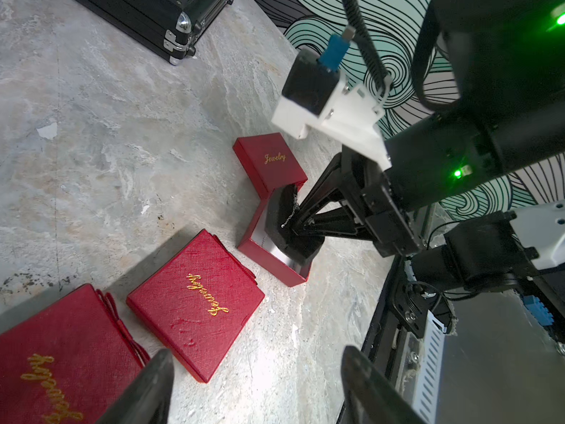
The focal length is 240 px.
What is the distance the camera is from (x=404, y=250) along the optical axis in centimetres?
20.2

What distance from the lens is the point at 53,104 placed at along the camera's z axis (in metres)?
0.23

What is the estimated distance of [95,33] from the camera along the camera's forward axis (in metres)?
0.29

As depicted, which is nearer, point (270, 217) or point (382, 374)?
point (270, 217)

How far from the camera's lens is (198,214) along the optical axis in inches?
10.42

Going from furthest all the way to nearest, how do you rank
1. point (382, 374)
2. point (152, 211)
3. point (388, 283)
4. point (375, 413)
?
point (388, 283) → point (382, 374) → point (152, 211) → point (375, 413)

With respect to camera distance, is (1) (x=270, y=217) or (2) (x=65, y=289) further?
(1) (x=270, y=217)

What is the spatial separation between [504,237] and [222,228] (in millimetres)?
358

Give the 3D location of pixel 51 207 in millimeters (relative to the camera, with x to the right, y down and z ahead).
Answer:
(-199, -4, 188)

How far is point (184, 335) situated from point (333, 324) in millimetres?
193

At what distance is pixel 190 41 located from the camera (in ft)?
1.11

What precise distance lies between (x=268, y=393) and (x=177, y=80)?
38.1cm

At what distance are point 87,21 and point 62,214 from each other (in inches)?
10.33

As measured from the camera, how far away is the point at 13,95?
0.21m

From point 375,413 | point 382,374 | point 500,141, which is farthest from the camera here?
point 382,374

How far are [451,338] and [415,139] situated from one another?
15.14 inches

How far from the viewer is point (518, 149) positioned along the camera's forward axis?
164mm

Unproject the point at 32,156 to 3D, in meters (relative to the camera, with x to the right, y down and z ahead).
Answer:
(-0.226, -0.047, 0.196)

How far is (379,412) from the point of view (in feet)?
0.22

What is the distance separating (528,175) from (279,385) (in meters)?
0.65

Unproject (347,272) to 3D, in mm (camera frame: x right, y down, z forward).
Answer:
(91, 82, 359)

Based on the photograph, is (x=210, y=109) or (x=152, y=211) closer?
(x=152, y=211)

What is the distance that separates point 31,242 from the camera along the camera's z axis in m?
0.17
